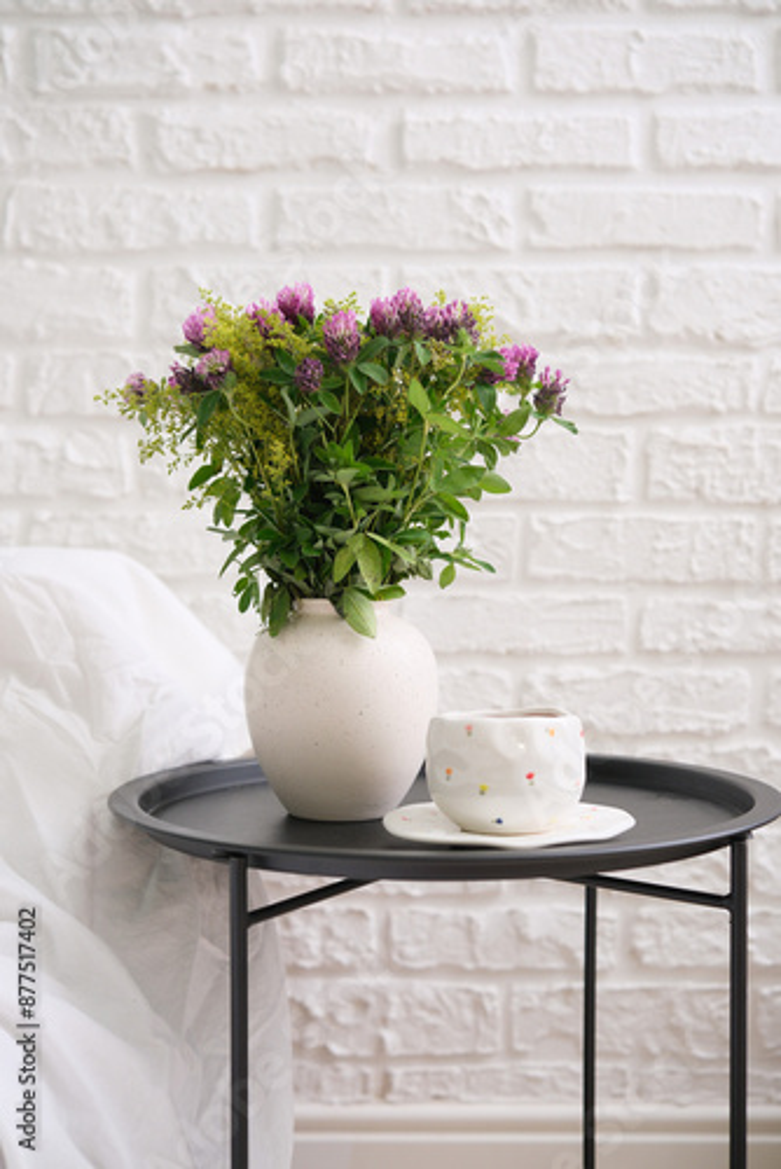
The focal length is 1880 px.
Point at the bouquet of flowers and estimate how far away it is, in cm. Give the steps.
Position in the image: (340, 438)
Edges: (143, 457), (564, 419)
Span in the image = √((564 - 143)² + (457 - 419)²) = 423 px
Physical span ≈ 27.6 cm
Distance from the camera = focal length · physical span / span in the image = 1880 · 27.6 / 423 = 122.7 cm
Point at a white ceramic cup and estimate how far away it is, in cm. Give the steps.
Position in the image: (506, 768)
Edges: (426, 768), (583, 770)
Span in the image = √((583 - 426)² + (770 - 768)²) = 157 px
Physical span ≈ 9.7 cm
Distance from the camera = focal length · physical span / span in the image = 1880 · 9.7 / 157 = 116.2 cm
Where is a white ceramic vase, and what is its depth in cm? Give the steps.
Position in the image: (340, 711)
Edges: (330, 604), (335, 819)
Span in the image = √((335 - 330)² + (819 - 604)²) = 215 px
Physical span ≈ 14.2 cm
Distance from the camera = focal length · physical span / span in the image = 1880 · 14.2 / 215 = 124.2 cm
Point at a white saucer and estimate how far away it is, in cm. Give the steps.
Position in the image: (452, 833)
Edges: (386, 826), (632, 824)
Span in the image = √((632 - 386)² + (826 - 824)²) = 246 px
Physical span ≈ 15.7 cm
Distance from the camera = focal length · physical span / span in the image = 1880 · 15.7 / 246 = 120.0 cm
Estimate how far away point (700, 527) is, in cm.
164.1
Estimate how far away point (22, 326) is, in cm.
163.2
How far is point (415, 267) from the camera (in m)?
1.634
